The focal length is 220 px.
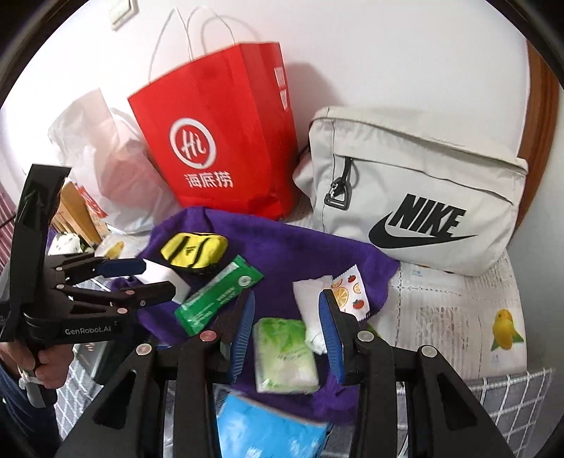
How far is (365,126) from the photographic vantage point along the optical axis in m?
0.212

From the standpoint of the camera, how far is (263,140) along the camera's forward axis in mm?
246

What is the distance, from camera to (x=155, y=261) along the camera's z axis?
31.2cm

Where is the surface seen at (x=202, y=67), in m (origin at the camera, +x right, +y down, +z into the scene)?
(-0.099, -0.203, 0.181)

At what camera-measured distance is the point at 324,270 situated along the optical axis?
27.2cm

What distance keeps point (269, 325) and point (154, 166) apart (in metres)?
0.407

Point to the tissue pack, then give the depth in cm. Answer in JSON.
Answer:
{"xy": [286, 356], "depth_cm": 17.6}

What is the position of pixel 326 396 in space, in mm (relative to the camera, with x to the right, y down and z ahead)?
(35, 136, 151)

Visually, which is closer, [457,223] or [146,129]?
[457,223]

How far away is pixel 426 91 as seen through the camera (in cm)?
23.3

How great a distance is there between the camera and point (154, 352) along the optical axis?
6.5cm

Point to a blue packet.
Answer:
(268,433)

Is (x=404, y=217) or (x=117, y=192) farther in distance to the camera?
(x=117, y=192)

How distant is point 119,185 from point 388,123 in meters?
0.441

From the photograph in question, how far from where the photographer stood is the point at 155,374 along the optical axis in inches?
2.30

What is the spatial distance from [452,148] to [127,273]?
0.387 m

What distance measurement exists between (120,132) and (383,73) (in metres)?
0.472

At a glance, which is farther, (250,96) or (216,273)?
(216,273)

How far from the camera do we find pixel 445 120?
19.8 cm
